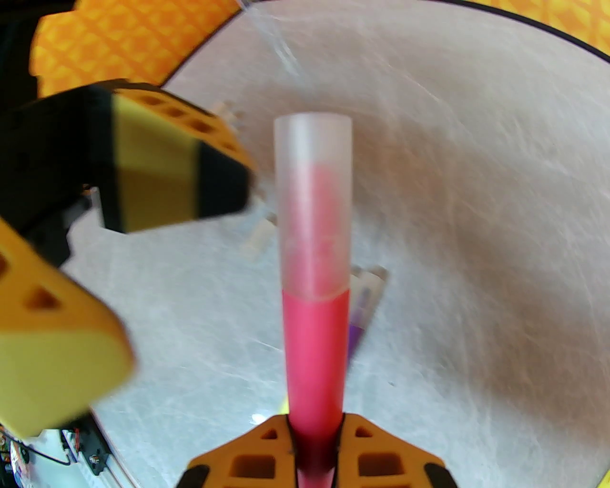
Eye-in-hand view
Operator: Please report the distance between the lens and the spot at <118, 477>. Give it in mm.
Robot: 250
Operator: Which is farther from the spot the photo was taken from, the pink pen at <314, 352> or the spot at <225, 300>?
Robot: spot at <225, 300>
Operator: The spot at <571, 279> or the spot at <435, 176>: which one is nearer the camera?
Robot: spot at <571, 279>
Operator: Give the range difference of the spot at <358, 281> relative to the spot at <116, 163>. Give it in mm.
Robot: 122
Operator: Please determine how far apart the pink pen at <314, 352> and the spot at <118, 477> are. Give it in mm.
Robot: 367
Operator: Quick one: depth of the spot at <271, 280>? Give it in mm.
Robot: 249
